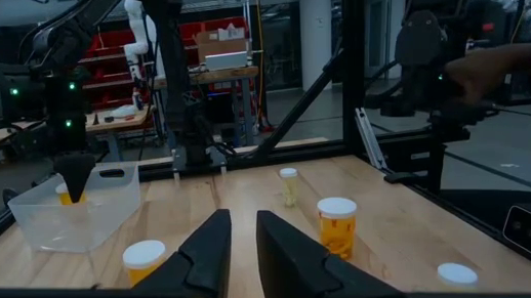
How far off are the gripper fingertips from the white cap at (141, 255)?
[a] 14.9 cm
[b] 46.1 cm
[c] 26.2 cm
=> [c]
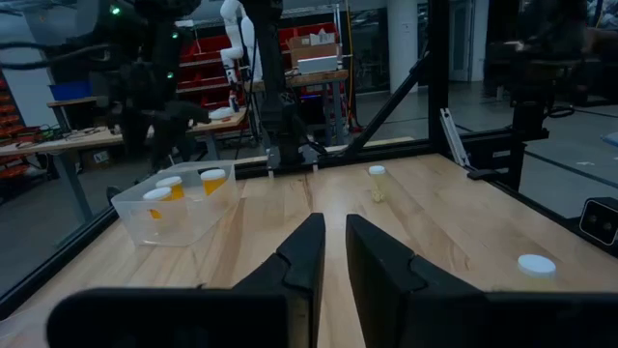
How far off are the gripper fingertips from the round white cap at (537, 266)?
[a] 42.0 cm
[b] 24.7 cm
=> [b]
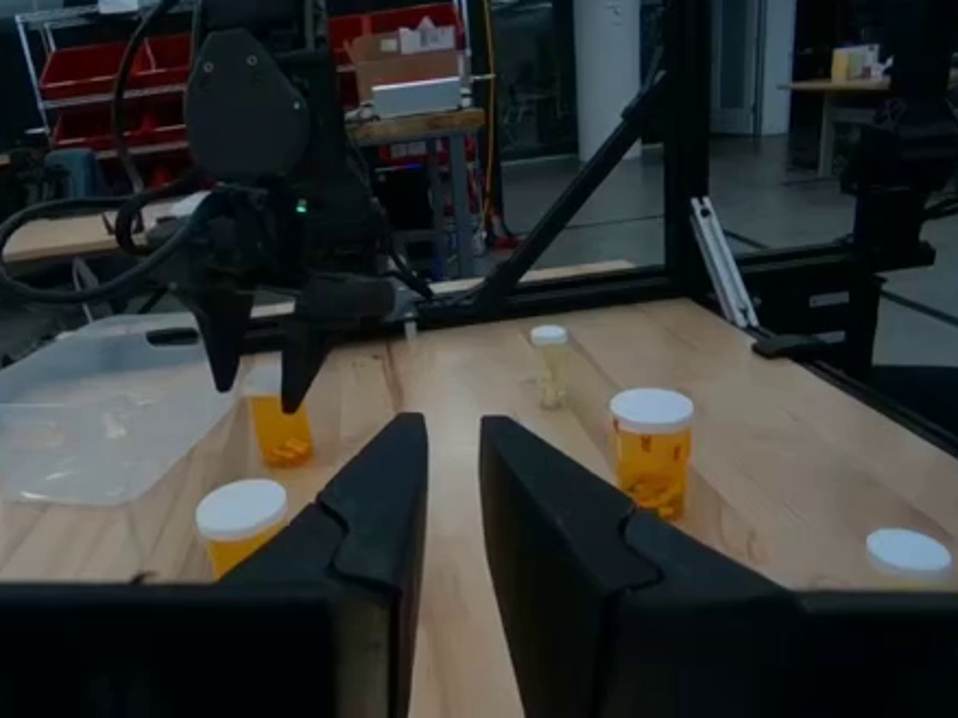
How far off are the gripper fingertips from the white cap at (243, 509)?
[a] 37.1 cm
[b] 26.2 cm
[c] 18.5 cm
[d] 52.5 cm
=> [b]
